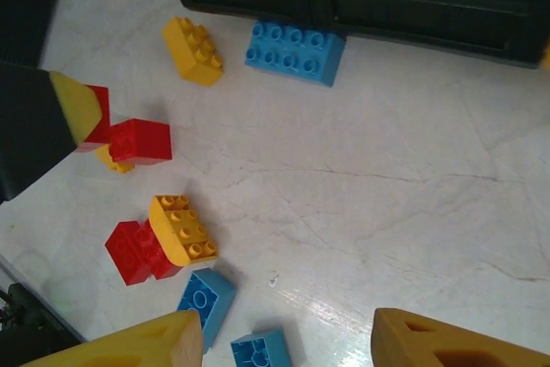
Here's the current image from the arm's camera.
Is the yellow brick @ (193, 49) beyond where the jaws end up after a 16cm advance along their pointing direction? Yep
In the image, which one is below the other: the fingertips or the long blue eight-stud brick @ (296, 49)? In the image, the fingertips are below the long blue eight-stud brick @ (296, 49).
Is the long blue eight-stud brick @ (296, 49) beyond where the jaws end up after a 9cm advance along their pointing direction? Yep
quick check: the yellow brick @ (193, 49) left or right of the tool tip Left, as far as I can tell.
